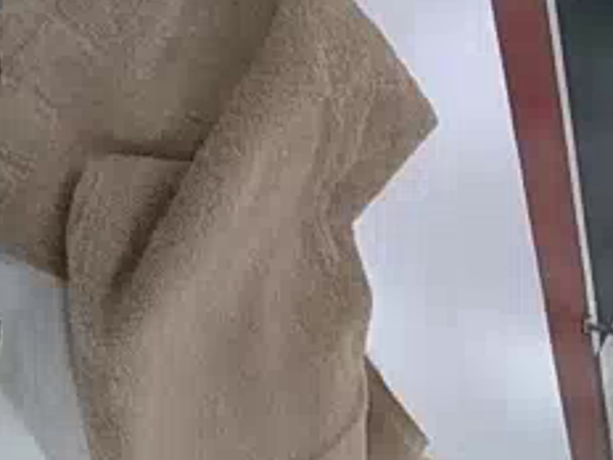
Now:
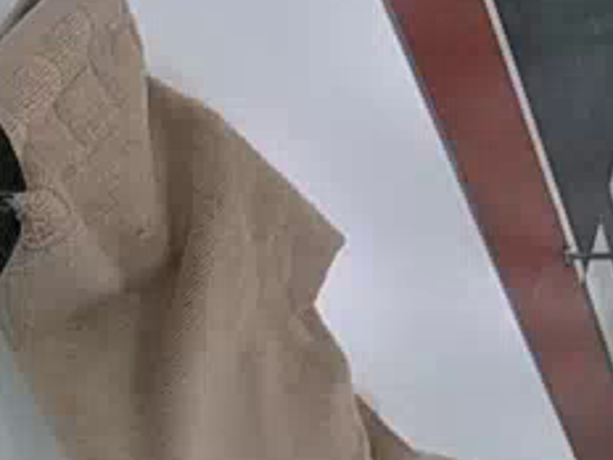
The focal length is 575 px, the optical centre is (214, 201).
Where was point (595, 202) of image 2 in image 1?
out of view
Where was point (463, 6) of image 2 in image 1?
[531, 50]
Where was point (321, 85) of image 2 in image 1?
[413, 62]
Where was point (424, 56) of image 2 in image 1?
hidden
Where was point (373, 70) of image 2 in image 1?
[468, 62]
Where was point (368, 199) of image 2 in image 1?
[437, 201]
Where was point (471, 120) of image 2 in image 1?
hidden
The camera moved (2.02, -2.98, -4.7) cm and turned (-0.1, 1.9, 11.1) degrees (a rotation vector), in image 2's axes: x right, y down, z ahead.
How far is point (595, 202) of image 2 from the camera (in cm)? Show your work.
In image 1: out of view, so can't triangulate
Depth by eye ~ 370.0 cm
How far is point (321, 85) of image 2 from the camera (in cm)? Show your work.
In image 1: (413, 62)
Lens distortion: small
Corrected for the turn = (413, 62) rotated by (0.1, -1.9, -11.1) degrees = (362, 29)
Shift in y = 29 - 85 = -56 px
Pixels from centre = 29 - 201 = -172 px
Depth = (focal length * move down - pixels from centre * move ahead) / shift = (575 * (-2.98) - (-172) * (-4.7)) / (-56) = (-1713.5 - 808.4) / (-56) = -2521.9 / (-56) = 45.0 cm
